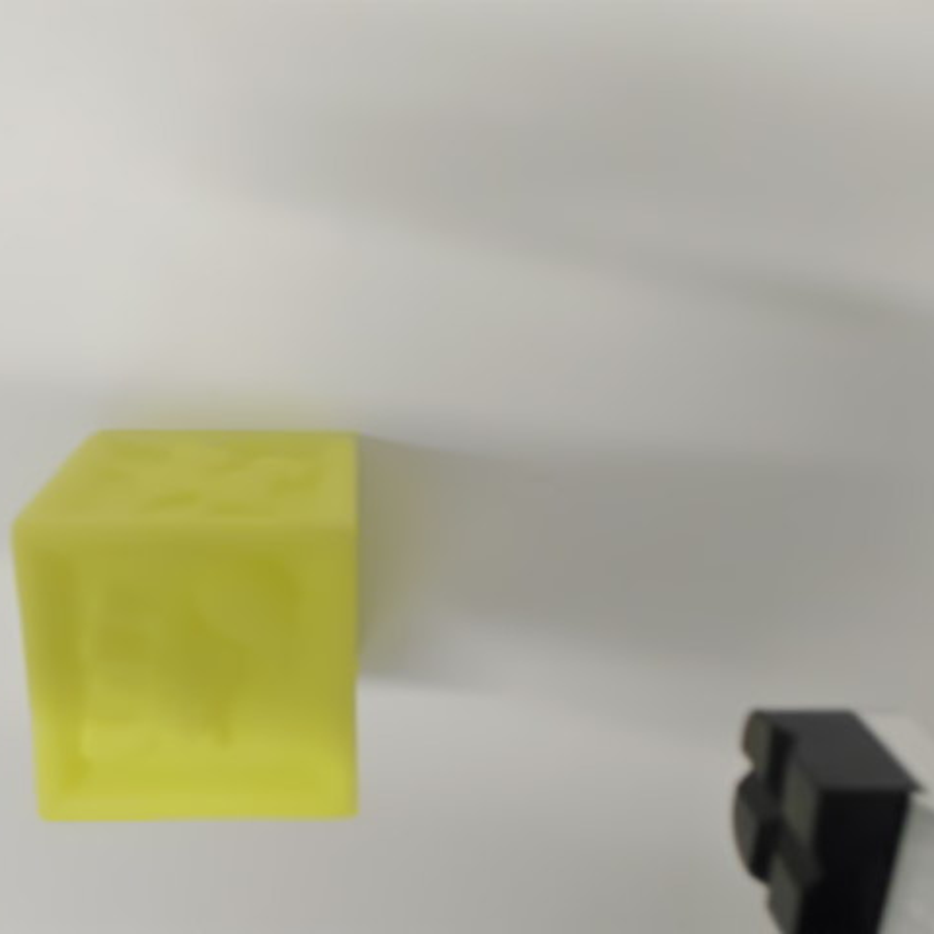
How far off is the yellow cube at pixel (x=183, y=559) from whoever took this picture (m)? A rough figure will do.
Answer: 0.15 meters
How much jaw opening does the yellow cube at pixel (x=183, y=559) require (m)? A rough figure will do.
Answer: 0.05 meters
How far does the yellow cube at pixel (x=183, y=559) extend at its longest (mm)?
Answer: 70 millimeters
